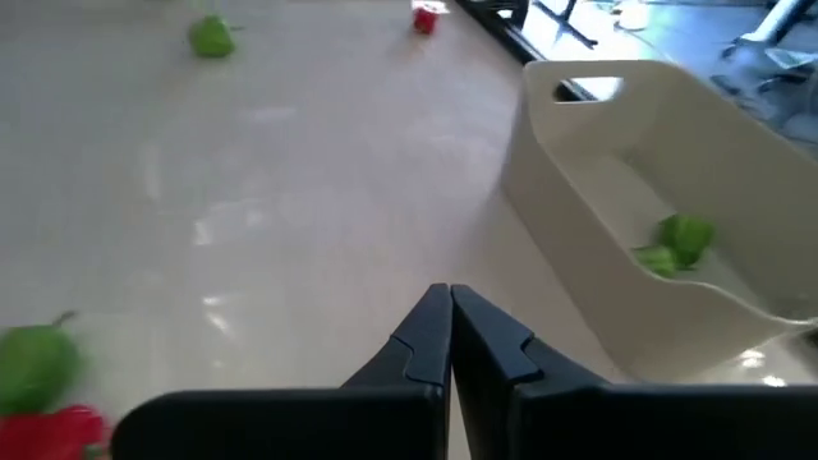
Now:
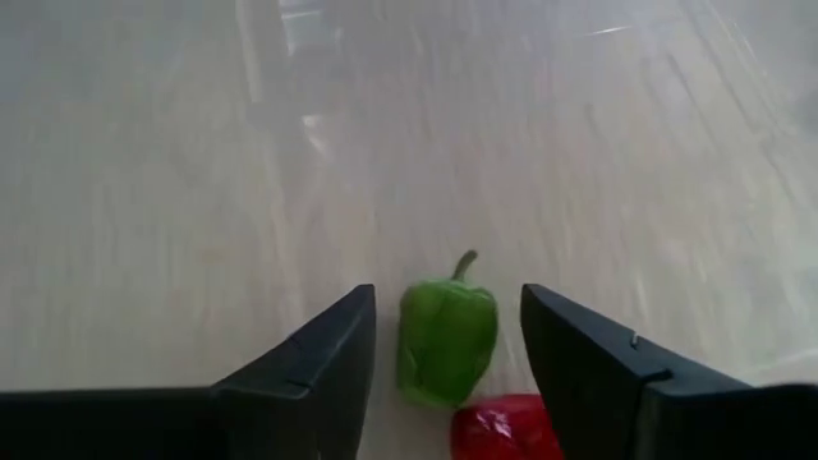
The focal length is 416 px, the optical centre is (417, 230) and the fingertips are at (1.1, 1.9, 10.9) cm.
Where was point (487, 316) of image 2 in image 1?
[46, 346]
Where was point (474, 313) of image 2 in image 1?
[34, 342]
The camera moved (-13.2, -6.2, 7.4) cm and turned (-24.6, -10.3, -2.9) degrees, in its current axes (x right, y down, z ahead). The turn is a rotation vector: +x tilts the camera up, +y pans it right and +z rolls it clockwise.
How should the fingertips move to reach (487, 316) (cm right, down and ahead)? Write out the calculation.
In image 1: (46, 346)
Lens distortion: small
With the camera's turn undone = (46, 346) rotated by (24.6, 10.3, 2.9) degrees = (167, 146)
Parallax in x = 167 − 487 = -320 px
Pixels from centre = 167 − 417 = -250 px
Depth = (focal length × move right − pixels from centre × move ahead) / parallax = (416 × (-13.2) − (-250) × 7.4) / (-320) = (-5491.2 − (-1850)) / (-320) = -3641.2 / (-320) = 11.4 cm
Right of the camera = (x − centre x) × depth / focal length = (487 − 417) × 11.4 / 416 = 1.9 cm
Down from the camera = (y − centre y) × depth / focal length = (316 − 230) × 11.4 / 416 = 2.4 cm
From the fingertips = (right, down, depth) − fingertips = (1.9, 2.4, 11.4) − (1.1, 1.9, 10.9) = (0.8, 0.5, 0.5) cm
Is that point where the fingertips would close? yes
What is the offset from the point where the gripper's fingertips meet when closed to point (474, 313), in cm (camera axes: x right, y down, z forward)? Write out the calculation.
In image 1: (34, 342)
Lens distortion: small
With the camera's turn undone = (34, 342) rotated by (24.6, 10.3, 2.9) degrees = (156, 142)
Parallax in x = 156 − 474 = -318 px
Pixels from centre = 156 − 417 = -261 px
Depth = (focal length × move right − pixels from centre × move ahead) / parallax = (416 × (-13.2) − (-261) × 7.4) / (-318) = (-5491.2 − (-1931.4)) / (-318) = -3559.8 / (-318) = 11.2 cm
Right of the camera = (x − centre x) × depth / focal length = (474 − 417) × 11.2 / 416 = 1.5 cm
Down from the camera = (y − centre y) × depth / focal length = (313 − 230) × 11.2 / 416 = 2.2 cm
From the fingertips = (right, down, depth) − fingertips = (1.5, 2.2, 11.2) − (1.1, 1.9, 10.9) = (0.4, 0.3, 0.3) cm
Is that point where the fingertips would close? yes
